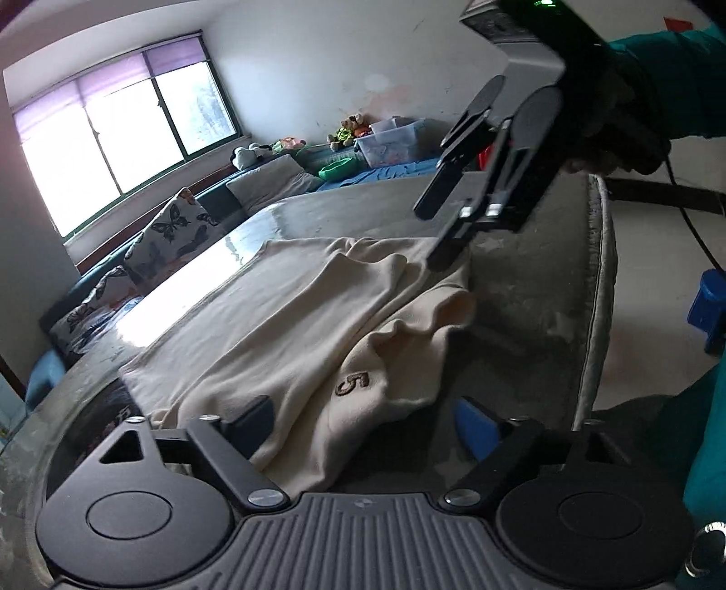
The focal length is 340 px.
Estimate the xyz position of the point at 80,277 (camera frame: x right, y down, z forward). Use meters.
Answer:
(-1.664, -0.255, 1.429)

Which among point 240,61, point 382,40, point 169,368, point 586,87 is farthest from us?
point 240,61

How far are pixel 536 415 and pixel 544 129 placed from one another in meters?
0.143

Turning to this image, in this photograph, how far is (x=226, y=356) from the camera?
23.3cm

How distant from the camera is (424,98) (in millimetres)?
1736

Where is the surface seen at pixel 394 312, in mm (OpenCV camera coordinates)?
(20, -6, 223)

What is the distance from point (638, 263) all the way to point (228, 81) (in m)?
3.373

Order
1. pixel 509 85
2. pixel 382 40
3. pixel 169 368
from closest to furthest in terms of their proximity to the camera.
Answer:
1. pixel 509 85
2. pixel 169 368
3. pixel 382 40

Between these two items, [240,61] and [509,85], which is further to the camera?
[240,61]

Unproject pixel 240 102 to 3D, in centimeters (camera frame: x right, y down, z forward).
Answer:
(-113.7, -200.6, 245.6)

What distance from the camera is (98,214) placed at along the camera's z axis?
1.918 metres

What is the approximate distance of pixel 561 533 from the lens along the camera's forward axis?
0.045 m

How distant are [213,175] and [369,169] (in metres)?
1.242

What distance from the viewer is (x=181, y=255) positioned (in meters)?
1.717

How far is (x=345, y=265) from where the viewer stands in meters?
0.287

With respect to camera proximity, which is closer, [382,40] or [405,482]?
[405,482]

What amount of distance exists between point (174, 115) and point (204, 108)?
0.320 meters

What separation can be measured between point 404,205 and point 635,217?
178.1 cm

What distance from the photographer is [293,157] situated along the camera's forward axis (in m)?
2.325

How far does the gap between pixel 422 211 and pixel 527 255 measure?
0.309ft

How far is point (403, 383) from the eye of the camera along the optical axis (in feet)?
0.545

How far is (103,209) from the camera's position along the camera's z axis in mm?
1938

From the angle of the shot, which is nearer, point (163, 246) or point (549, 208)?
point (549, 208)
